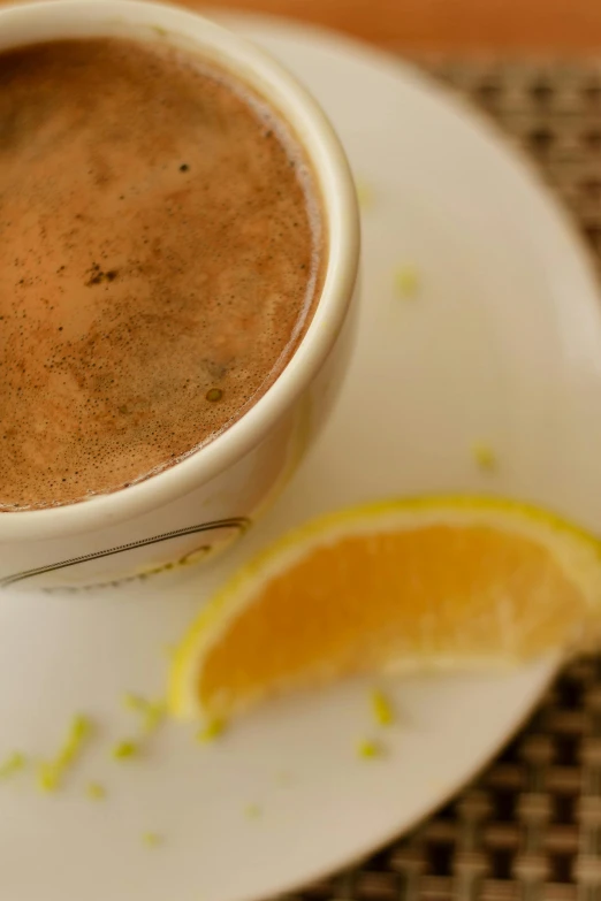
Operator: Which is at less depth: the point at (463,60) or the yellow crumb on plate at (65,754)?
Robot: The yellow crumb on plate at (65,754).
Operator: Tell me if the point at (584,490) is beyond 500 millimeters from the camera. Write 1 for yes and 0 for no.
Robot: 0
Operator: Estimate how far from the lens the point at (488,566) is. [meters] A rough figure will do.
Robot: Roughly 0.21 meters.
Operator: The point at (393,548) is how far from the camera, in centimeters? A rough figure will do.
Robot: Roughly 21 centimeters.
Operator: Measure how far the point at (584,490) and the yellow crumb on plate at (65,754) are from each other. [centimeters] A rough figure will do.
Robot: Roughly 8 centimeters.
